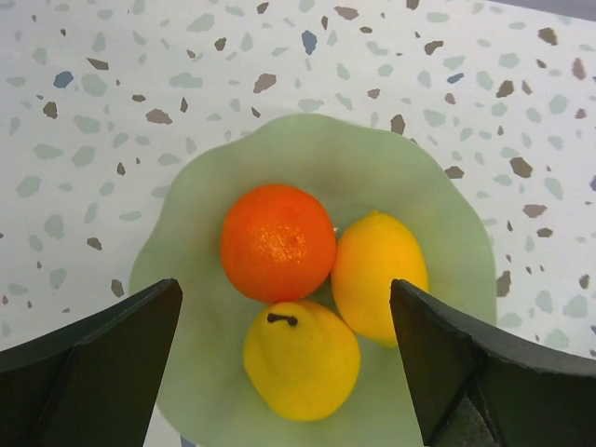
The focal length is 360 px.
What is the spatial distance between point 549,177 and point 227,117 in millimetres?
277

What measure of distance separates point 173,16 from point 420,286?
28.8 cm

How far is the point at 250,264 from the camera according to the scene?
0.205 m

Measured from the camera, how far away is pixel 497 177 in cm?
30.5

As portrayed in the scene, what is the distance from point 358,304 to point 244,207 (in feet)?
0.298

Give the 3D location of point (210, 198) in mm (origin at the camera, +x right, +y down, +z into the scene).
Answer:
(-59, -17, 229)

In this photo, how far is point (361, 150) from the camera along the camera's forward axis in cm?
24.0

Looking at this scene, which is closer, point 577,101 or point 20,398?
point 20,398

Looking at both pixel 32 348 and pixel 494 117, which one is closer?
pixel 32 348

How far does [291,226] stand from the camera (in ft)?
0.685

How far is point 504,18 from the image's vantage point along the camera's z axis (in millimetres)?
323

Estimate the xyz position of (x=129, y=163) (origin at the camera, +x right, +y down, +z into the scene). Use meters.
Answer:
(-0.136, -0.049, 0.281)

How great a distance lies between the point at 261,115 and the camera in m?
0.294

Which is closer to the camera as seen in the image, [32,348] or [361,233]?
[32,348]

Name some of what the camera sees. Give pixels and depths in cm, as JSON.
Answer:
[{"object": "yellow pear", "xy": [303, 358], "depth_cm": 19.7}, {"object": "lemon", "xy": [380, 275], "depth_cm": 22.2}, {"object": "bowl", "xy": [186, 195], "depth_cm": 22.1}]

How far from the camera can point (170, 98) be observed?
0.290 metres

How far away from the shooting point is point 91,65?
0.944 ft

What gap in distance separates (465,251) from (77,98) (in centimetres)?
31.2
